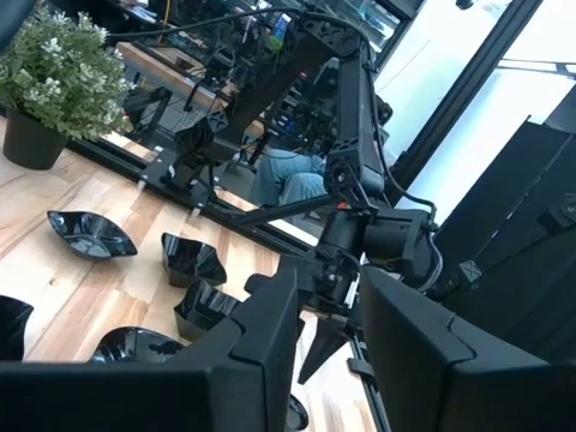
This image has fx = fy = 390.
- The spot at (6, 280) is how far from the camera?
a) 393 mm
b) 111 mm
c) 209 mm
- a) 393 mm
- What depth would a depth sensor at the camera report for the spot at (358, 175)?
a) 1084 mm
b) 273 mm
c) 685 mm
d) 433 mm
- d) 433 mm
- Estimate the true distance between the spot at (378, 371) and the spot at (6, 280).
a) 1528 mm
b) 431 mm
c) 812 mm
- b) 431 mm
